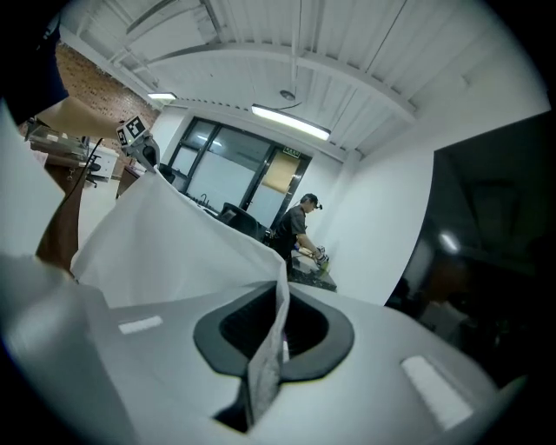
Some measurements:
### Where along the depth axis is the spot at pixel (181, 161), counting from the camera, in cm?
Close to 286.3 cm.

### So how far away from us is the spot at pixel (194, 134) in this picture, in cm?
282.4 cm from the camera.

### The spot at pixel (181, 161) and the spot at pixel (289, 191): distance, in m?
I'd say 3.010 m.

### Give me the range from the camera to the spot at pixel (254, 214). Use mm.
I'd estimate 2880 mm.

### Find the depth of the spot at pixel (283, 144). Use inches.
It's about 105.0 in away.

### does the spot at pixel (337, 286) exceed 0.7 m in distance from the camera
Yes.

